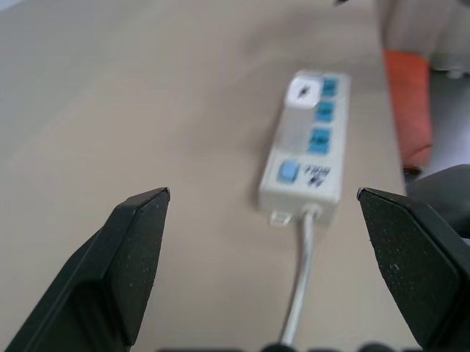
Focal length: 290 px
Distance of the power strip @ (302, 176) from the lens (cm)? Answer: Close to 20.8 centimeters.
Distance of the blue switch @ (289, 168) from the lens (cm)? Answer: Close to 21.1 centimeters.
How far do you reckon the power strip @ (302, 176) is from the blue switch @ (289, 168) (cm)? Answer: 1.1 centimeters or so.
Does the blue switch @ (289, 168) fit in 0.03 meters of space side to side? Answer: Yes.
